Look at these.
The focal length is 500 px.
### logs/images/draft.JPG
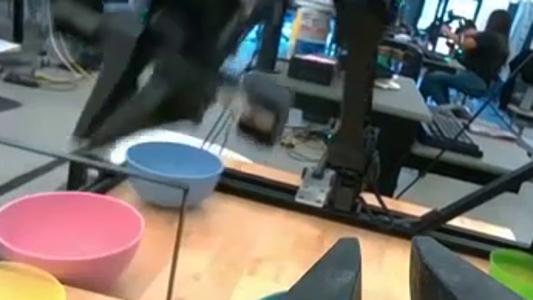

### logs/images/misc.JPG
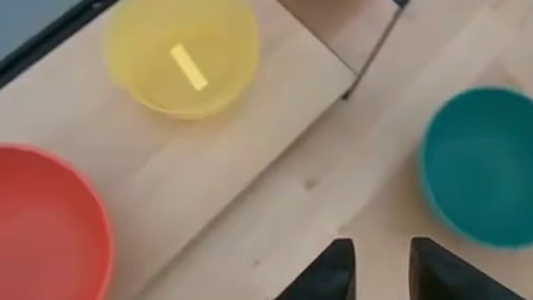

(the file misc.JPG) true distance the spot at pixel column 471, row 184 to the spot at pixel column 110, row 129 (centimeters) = 33.5
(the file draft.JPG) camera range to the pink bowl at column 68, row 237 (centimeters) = 62.7
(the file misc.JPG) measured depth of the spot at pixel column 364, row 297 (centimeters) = 45.2
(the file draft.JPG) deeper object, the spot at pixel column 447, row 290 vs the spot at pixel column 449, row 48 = spot at pixel column 449, row 48
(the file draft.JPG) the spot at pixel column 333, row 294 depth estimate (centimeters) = 7.4
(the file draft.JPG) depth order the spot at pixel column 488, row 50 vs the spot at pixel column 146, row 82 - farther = spot at pixel column 488, row 50
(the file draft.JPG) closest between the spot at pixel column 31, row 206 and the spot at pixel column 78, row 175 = spot at pixel column 31, row 206
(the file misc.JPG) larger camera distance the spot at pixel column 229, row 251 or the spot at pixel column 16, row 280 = spot at pixel column 229, row 251
